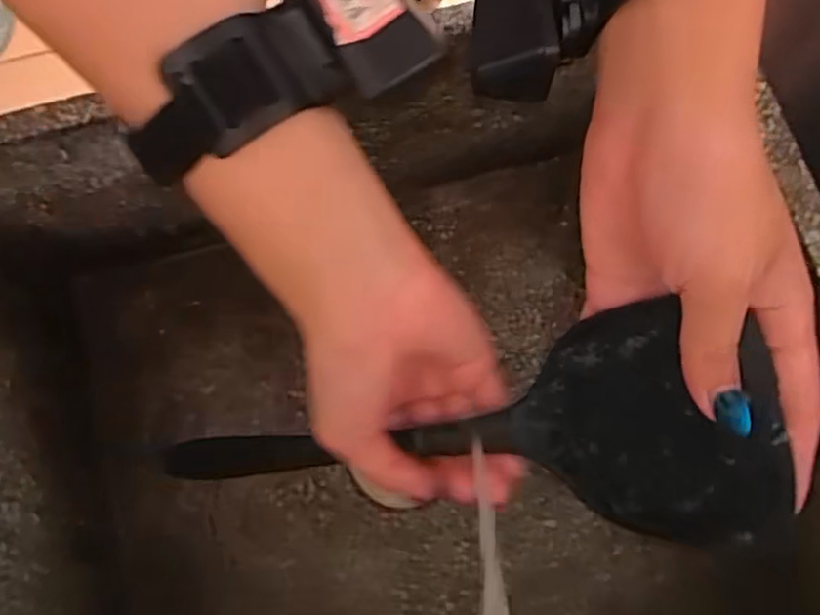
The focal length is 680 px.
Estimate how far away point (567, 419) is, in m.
0.323
